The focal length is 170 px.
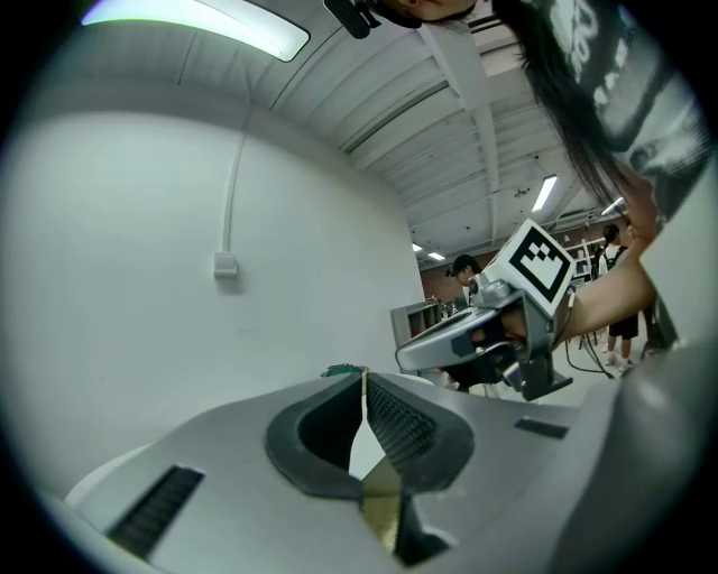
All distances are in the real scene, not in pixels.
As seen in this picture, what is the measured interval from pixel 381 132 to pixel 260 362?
1.962 m

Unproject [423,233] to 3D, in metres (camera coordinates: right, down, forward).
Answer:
(1.436, -1.199, 3.612)

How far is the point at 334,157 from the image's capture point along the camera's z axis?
1295 millimetres

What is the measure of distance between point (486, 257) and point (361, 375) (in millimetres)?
5881

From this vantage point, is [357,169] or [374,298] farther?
[357,169]

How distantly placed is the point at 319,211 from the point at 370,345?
96.0 centimetres

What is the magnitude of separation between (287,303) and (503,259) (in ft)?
2.635

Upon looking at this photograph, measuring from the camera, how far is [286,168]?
2.937 ft

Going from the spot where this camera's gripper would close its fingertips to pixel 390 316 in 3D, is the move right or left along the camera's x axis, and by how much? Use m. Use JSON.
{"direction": "right", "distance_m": 0.245}

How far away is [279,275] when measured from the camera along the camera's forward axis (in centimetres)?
76.4

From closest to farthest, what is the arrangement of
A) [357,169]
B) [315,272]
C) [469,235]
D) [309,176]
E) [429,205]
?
[315,272], [309,176], [357,169], [429,205], [469,235]

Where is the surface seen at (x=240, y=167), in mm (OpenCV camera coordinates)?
(-632, -631, 675)

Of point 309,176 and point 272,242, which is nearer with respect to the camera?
point 272,242

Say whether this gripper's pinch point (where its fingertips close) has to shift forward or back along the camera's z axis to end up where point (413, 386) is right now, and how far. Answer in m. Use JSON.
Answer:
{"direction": "back", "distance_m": 0.028}

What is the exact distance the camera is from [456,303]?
319.6 centimetres

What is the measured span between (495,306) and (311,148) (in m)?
1.562

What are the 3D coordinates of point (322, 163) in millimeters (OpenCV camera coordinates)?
(-297, -981, 1153)

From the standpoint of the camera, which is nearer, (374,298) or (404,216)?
(374,298)

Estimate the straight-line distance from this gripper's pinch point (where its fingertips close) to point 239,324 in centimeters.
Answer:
69.4

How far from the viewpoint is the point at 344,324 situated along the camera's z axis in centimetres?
99.3

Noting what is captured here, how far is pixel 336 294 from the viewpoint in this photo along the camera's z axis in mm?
994

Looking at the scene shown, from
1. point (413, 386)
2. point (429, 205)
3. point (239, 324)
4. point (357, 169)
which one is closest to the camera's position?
point (413, 386)

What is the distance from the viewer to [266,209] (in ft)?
2.506

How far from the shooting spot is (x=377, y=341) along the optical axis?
1.173 meters

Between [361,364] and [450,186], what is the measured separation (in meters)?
2.591

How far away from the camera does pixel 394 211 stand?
1903 millimetres

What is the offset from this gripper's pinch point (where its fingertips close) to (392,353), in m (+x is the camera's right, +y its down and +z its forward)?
(0.244, 0.477, 1.158)
